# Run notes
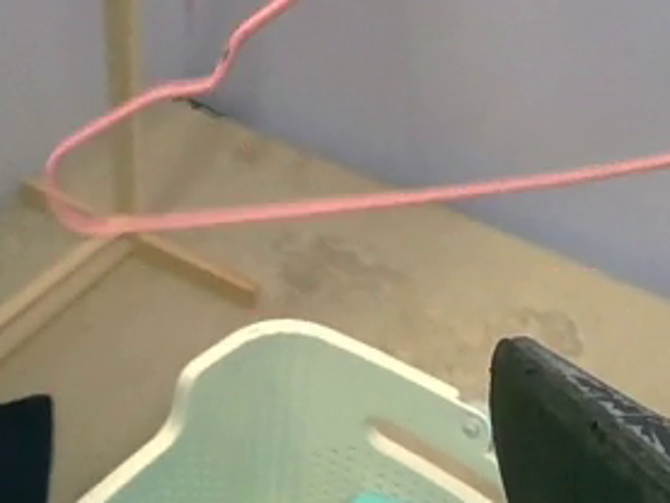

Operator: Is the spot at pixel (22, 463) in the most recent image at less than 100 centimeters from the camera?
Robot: yes
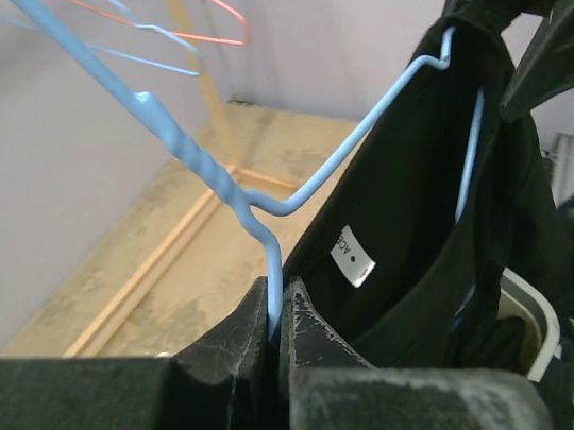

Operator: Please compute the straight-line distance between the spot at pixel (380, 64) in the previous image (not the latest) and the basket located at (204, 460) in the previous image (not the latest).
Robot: 52.7 centimeters
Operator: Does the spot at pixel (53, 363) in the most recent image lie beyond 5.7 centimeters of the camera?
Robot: no
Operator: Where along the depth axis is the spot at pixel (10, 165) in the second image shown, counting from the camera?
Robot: 64.7 centimeters
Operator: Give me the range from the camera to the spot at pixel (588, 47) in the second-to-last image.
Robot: 82.7 centimeters
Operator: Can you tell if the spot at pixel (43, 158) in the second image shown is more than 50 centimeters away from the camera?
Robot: yes
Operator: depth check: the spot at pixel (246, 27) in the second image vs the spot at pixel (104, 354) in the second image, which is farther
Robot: the spot at pixel (246, 27) in the second image
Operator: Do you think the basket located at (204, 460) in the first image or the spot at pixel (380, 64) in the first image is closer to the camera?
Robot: the basket located at (204, 460) in the first image
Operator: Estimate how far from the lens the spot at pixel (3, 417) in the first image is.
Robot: 69.1 centimeters
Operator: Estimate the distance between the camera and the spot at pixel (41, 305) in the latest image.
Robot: 73.6 centimeters
